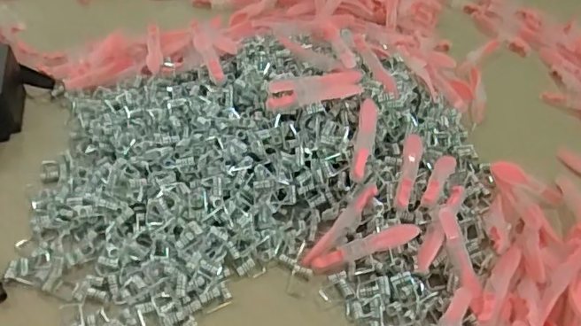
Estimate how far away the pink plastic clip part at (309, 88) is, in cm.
44.5
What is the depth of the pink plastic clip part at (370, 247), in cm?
38.6
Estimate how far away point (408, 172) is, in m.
0.421
